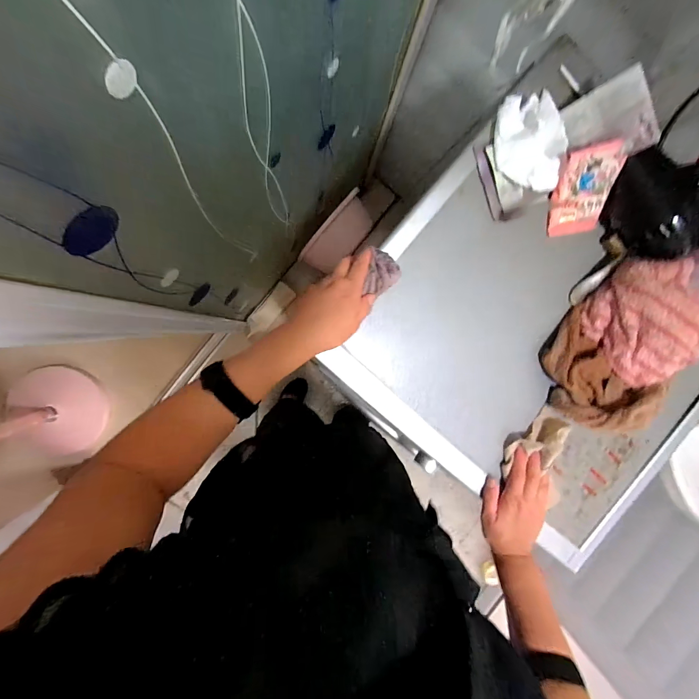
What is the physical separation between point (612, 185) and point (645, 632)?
1.165m

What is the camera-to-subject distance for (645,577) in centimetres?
88.5

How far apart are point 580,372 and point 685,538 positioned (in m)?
0.789

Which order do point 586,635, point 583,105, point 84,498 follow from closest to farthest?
point 84,498, point 583,105, point 586,635

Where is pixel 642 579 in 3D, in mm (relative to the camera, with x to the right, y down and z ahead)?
(800, 629, 889)

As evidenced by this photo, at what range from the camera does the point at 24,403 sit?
1.081m

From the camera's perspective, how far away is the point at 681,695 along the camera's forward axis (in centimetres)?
82.8

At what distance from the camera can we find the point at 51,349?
1.091 m

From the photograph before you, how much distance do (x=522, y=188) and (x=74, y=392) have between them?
146.0 cm

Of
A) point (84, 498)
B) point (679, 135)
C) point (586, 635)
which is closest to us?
point (84, 498)

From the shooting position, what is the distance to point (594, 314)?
18.13 inches

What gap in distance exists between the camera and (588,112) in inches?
16.13

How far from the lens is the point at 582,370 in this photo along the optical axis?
44.9 centimetres

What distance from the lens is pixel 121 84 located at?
23.3 cm

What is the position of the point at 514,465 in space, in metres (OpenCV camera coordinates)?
(0.242, 0.170, 0.477)

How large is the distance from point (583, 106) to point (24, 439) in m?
1.617

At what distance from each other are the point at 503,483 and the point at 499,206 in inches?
15.72

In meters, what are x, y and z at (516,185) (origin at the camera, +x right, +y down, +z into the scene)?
(0.223, -0.218, 0.434)

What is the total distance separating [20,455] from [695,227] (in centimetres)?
171.1

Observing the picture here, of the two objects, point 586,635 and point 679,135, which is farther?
point 586,635

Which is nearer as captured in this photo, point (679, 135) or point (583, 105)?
point (583, 105)

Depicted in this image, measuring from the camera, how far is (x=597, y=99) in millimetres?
402

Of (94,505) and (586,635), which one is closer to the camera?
(94,505)
